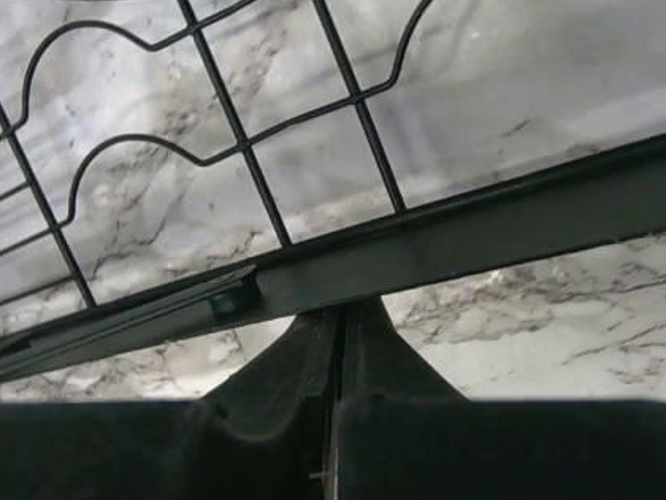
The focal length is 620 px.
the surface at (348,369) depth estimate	9 centimetres
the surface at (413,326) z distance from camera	20 centimetres
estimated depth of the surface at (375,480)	3 centimetres
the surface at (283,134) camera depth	20 centimetres
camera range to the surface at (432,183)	18 centimetres
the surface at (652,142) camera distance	15 centimetres
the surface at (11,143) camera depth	26 centimetres
